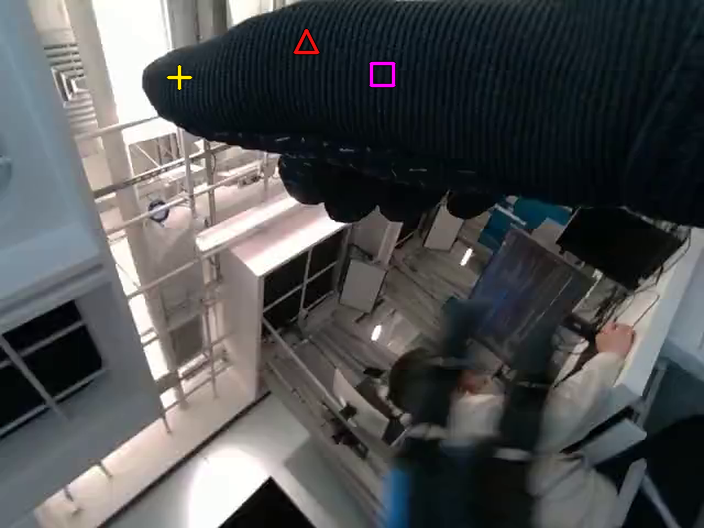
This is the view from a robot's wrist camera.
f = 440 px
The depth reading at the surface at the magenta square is 6.1 cm.
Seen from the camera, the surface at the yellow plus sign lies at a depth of 7.8 cm.
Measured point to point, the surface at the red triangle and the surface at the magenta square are 1.4 cm apart.
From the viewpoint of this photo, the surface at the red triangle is 6.6 cm away.
